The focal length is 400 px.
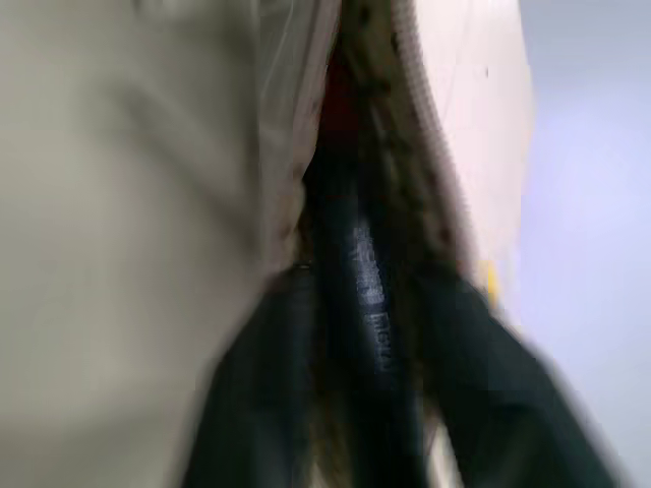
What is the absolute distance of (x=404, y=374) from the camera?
8.8cm

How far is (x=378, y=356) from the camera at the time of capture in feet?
0.30

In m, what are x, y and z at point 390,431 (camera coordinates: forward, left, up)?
(0.085, -0.015, -0.040)

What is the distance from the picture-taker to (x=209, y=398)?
6.2cm

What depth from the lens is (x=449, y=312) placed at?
2.91 inches

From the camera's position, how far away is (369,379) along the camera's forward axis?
0.293ft

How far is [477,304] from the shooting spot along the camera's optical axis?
76 mm

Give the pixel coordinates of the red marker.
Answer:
(356, 273)

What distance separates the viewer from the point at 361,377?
9.0 cm

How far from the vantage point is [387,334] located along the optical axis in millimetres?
92
